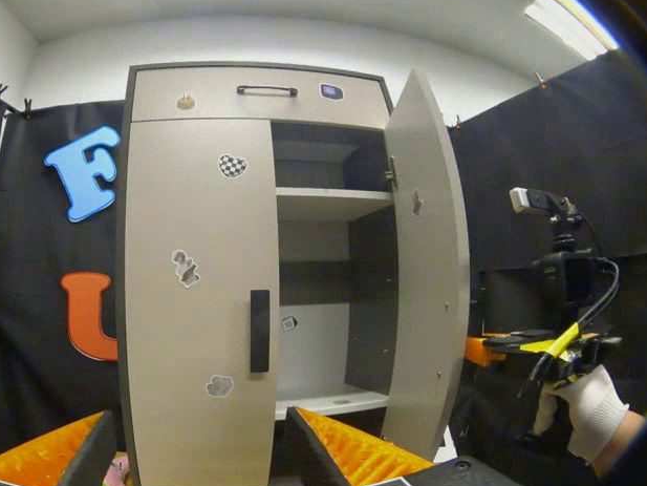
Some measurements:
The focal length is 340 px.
**Question:** Find the distance between the shoe cabinet at (261, 276) and the camera.
Options: 52.0 cm | 18.4 cm | 36.8 cm | 26.1 cm
**Answer:** 52.0 cm

**Question:** Find the distance between the surface at (243, 321) and the camera.
Options: 76.7 cm | 50.2 cm
**Answer:** 50.2 cm

**Question:** Find the distance between the surface at (360, 375) and the camera.
Options: 75.3 cm | 274.2 cm | 143.7 cm
**Answer:** 75.3 cm

**Question:** Find the distance between the surface at (92, 191) and the camera.
Options: 44.1 cm | 145.6 cm | 80.1 cm
**Answer:** 80.1 cm

**Question:** Find the distance between the surface at (330, 443) and the camera.
Options: 11.4 cm | 16.5 cm
**Answer:** 11.4 cm

**Question:** Find the distance between the surface at (236, 313) and the camera.
Options: 89.2 cm | 49.9 cm
**Answer:** 49.9 cm

**Question:** Let me know whether the surface at (273, 441) is farther from the camera than 100 cm.
Options: No | Yes
**Answer:** No

**Question:** Give the depth of the surface at (52, 218) relative to the camera.
Options: 125.1 cm | 74.5 cm
**Answer:** 74.5 cm

